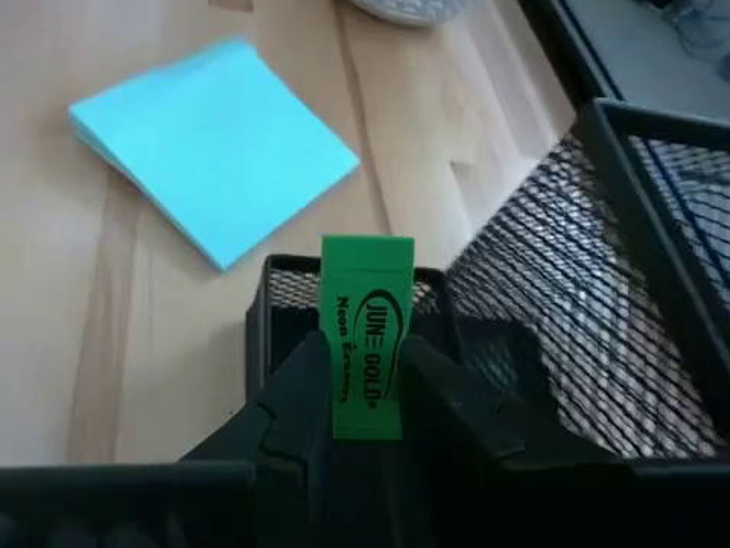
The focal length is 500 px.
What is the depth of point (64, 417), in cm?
13.1
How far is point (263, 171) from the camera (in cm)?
18.3
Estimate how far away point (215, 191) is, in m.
0.173
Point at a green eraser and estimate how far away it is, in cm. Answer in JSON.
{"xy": [368, 335], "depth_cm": 10.3}
